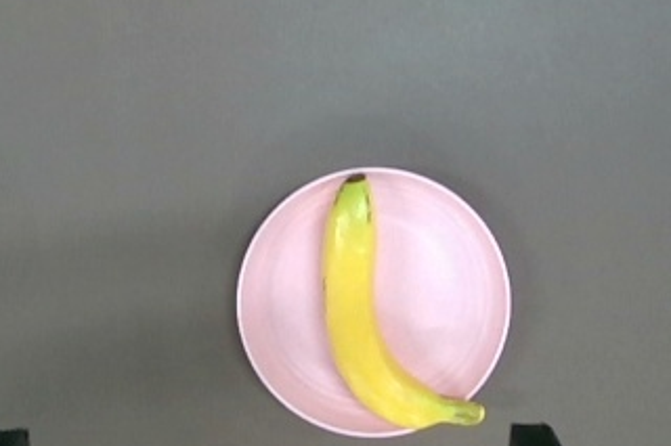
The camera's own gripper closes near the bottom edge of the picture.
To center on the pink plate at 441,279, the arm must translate right.
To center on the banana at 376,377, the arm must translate right.
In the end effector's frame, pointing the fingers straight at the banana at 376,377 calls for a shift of 5.2 cm to the right and 15.3 cm down.
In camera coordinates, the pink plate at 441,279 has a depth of 59.9 cm.
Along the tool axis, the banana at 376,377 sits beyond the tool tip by 39.9 cm.
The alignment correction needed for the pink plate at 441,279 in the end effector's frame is 10.1 cm to the right and 8.9 cm down.
